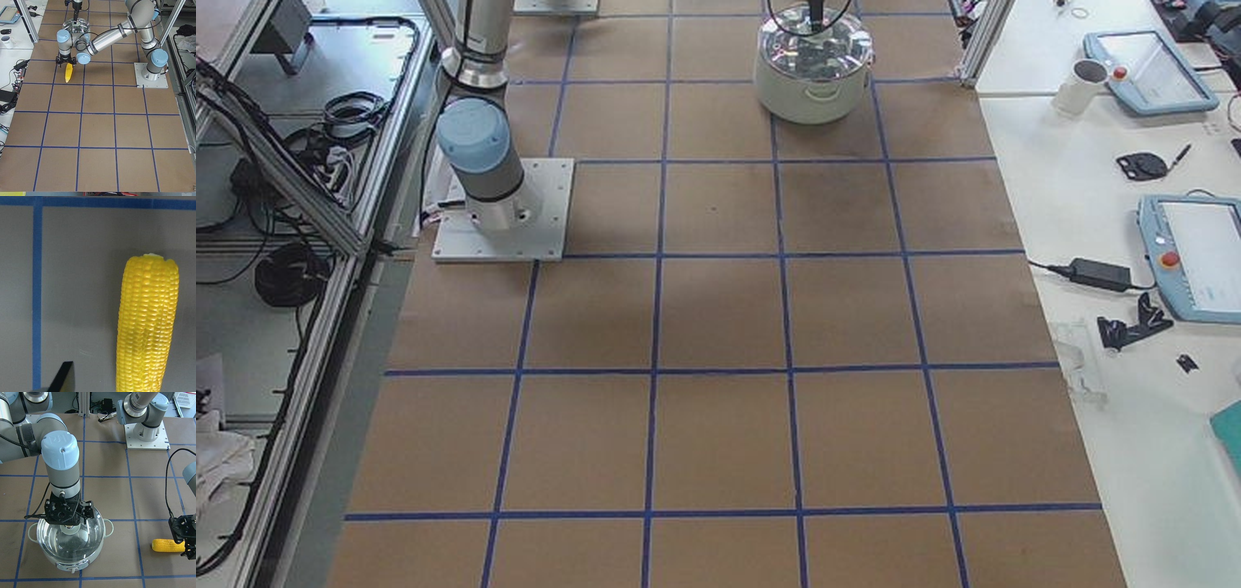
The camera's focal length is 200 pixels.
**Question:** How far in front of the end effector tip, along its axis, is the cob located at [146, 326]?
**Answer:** Roughly 14 mm.

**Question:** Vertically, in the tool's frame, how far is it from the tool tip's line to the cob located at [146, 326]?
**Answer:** Up by 27 mm.

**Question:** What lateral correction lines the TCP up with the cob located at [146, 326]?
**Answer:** Right by 11 mm.

